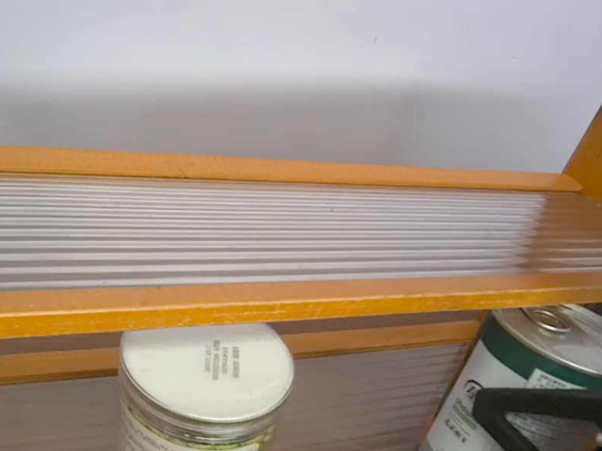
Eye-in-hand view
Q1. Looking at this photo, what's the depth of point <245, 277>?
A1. 23.5 centimeters

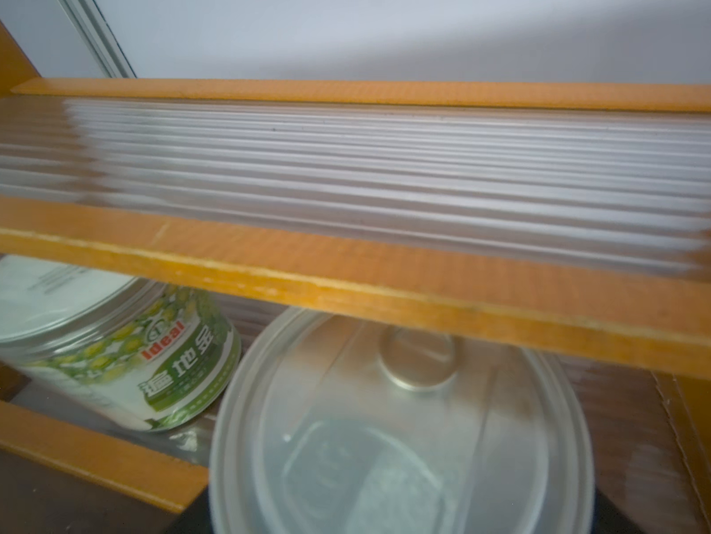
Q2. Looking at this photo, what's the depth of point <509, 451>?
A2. 6.5 centimeters

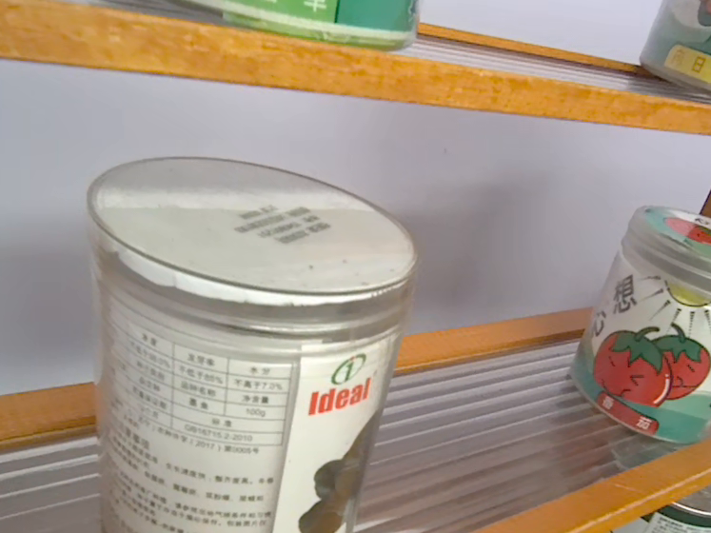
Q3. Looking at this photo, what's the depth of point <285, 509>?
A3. 16.4 centimeters

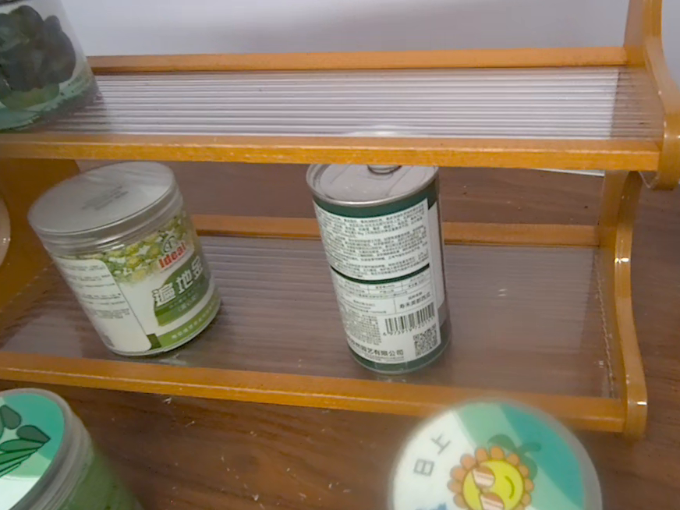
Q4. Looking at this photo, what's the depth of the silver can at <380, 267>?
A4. 29.8 centimeters

